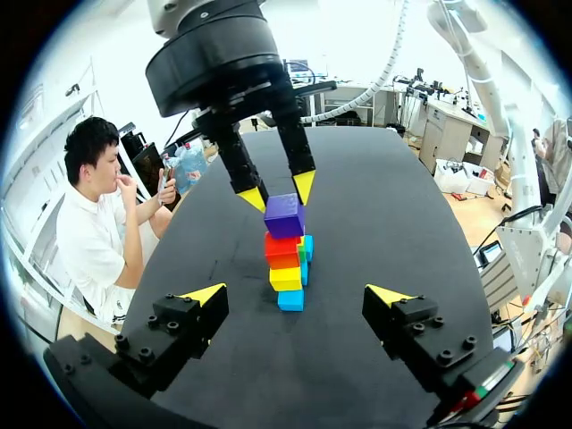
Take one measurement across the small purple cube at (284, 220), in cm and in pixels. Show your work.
Physical size ≈ 4.2 cm
Opposite edges: (281, 194), (287, 238)
Size in pixels = sqrt((287 - 281)^2 + (238 - 194)^2) = 44 px
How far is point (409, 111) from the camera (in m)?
1.896
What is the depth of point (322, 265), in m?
0.289
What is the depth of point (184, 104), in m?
0.067
